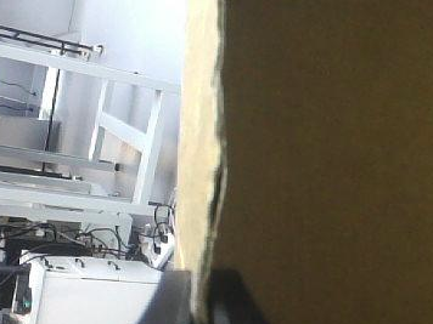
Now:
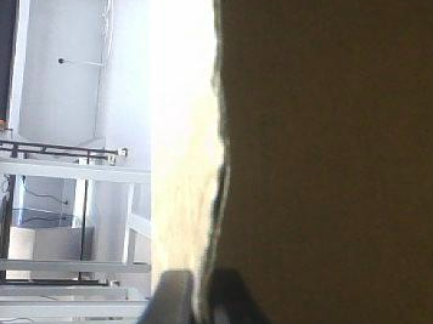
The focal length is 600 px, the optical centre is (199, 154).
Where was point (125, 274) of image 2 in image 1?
[90, 170]
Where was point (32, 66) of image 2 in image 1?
out of view
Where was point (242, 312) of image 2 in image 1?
on the gripper
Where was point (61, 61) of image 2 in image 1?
out of view
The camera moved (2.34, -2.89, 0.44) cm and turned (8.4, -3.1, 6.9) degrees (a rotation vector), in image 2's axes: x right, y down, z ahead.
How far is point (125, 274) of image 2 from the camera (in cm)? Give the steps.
Same point in image 1: (90, 170)
Lens distortion: small
With the camera's turn undone = (90, 170) rotated by (-8.4, 3.1, -6.9) degrees = (130, 270)
Disparity in x = 130 - 125 = 5 px, too small to triangulate
Depth ~ 367.6 cm
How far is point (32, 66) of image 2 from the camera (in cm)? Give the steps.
Same point in image 1: out of view, so can't triangulate
Depth ~ 529.1 cm
